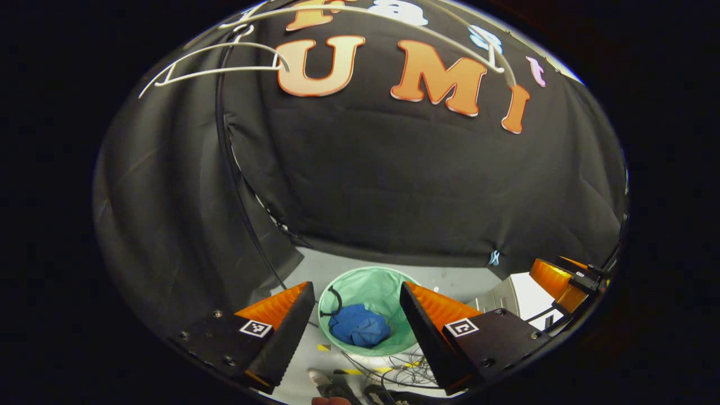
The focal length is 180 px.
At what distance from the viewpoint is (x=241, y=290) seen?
0.696 meters

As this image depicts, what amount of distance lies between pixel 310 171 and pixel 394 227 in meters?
0.503

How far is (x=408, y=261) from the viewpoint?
1019 mm

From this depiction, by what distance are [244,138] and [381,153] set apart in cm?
58.4

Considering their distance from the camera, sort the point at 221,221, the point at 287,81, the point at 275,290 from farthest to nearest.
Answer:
the point at 275,290, the point at 221,221, the point at 287,81

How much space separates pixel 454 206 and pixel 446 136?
14.48 inches

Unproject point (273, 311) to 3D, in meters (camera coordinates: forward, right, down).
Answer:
(0.090, -0.057, 0.080)

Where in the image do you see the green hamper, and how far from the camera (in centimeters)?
[382, 287], 62.3 centimeters

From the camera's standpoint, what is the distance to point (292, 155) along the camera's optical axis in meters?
0.696

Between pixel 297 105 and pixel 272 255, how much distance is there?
2.766ft

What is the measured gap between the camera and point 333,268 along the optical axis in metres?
0.989

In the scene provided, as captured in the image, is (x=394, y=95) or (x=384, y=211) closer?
(x=394, y=95)

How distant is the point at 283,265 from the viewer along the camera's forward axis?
0.930 meters

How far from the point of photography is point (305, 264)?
99.4cm

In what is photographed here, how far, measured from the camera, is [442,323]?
0.247ft

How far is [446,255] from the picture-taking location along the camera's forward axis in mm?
1001

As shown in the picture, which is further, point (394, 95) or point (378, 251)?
point (378, 251)

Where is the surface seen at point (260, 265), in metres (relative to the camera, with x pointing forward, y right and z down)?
(0.868, -0.565, 0.391)
